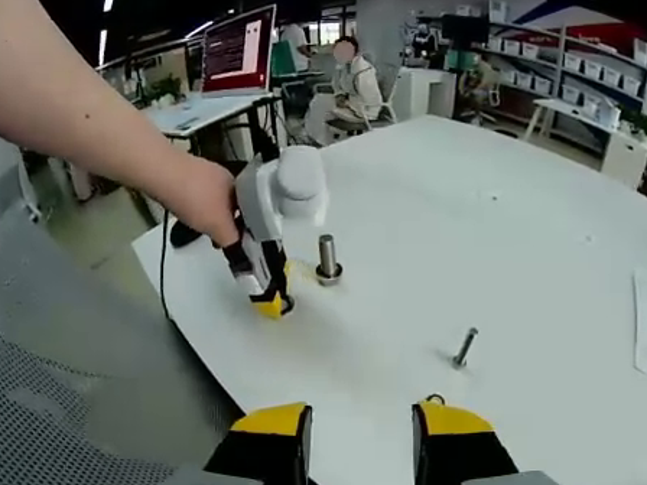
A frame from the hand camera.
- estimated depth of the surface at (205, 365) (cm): 31.3
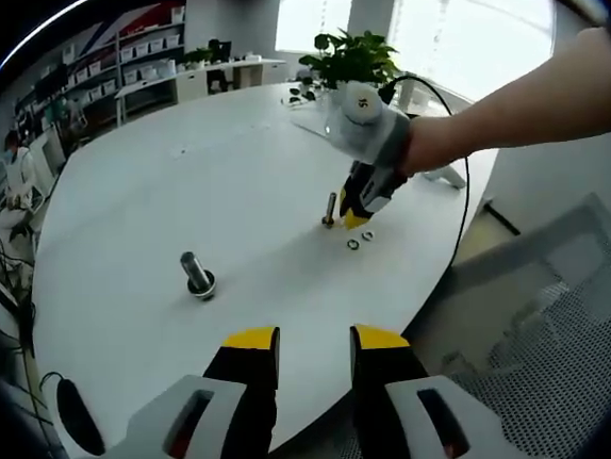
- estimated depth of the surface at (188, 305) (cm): 24.0
